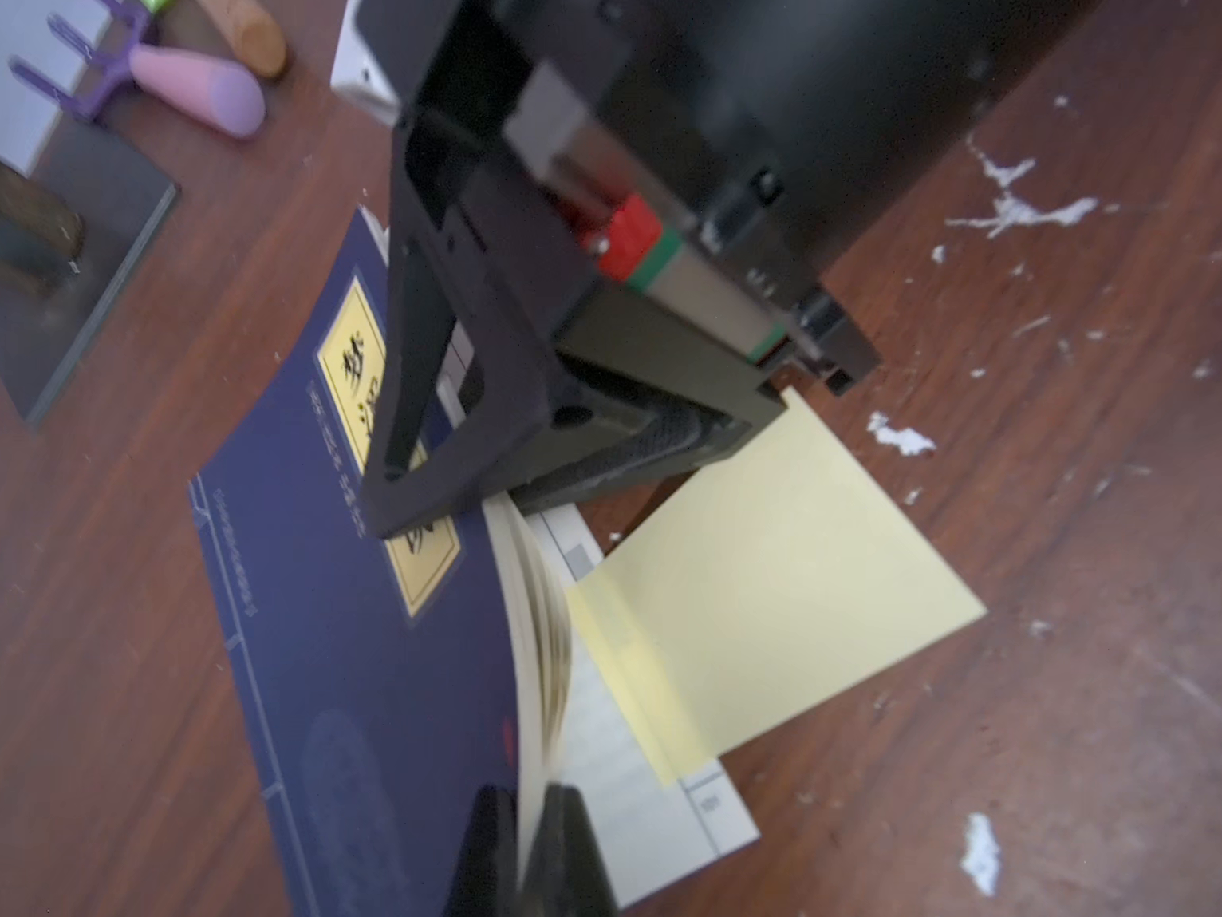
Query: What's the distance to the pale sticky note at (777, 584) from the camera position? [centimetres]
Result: 13.1 cm.
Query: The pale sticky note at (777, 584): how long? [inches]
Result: 3.2 in.
